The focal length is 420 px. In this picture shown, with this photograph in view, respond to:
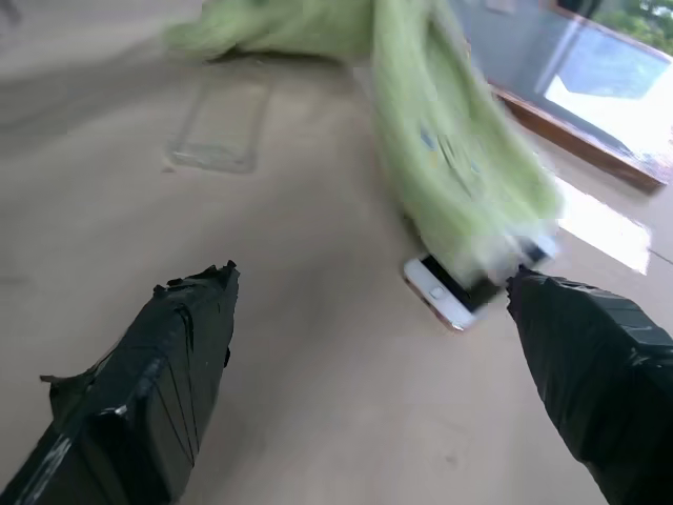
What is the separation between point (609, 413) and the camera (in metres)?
0.067

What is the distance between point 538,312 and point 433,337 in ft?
0.495

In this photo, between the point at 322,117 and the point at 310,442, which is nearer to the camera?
the point at 310,442

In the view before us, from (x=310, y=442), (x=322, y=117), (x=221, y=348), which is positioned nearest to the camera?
(x=221, y=348)

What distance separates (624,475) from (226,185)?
25.3 cm

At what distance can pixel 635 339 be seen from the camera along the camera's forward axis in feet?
0.211

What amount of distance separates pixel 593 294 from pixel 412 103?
0.542ft

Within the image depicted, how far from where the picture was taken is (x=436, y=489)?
185 millimetres

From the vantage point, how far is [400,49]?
218 millimetres

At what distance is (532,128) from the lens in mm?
373

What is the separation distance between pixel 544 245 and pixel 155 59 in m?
0.332

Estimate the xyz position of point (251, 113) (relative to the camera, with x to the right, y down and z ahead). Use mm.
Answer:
(-62, -109, 324)

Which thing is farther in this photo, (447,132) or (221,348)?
(447,132)

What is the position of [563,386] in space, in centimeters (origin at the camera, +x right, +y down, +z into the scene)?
(4.4, 2.6, 7.8)

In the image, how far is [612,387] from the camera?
66 mm

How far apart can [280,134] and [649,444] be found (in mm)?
292

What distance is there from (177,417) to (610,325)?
73 millimetres

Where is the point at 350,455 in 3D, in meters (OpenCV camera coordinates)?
(0.009, 0.094, 0.191)

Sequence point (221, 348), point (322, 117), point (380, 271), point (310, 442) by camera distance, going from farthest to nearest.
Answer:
point (322, 117), point (380, 271), point (310, 442), point (221, 348)

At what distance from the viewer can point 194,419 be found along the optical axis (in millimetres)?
77

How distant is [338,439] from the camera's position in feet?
0.636

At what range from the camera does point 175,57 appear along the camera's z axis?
1.140 feet

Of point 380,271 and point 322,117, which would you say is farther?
point 322,117
